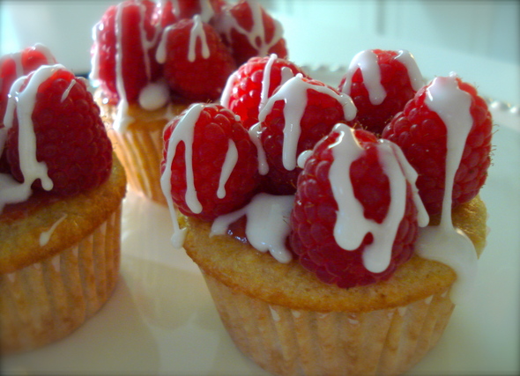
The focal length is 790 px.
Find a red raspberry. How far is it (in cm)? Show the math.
Position in the image: (327, 211)
Opposite edges: (345, 127), (352, 285)
Span in pixels = sqrt((352 - 345)**2 + (285 - 127)**2) = 158 px
Physical span ~ 2.9 cm
Depth = focal length * physical span / span in pixels = 790 * 2.9 / 158 = 14.5 cm
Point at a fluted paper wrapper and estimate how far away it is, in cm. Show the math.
Position in the image: (141, 159)
Opposite edges: (129, 129), (158, 202)
Span in pixels = sqrt((158 - 129)**2 + (202 - 129)**2) = 79 px
Physical span ~ 2.4 cm
Depth = focal length * physical span / span in pixels = 790 * 2.4 / 79 = 24.0 cm
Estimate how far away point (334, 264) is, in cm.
14.9
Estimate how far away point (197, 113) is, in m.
0.161
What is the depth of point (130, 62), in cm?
22.4
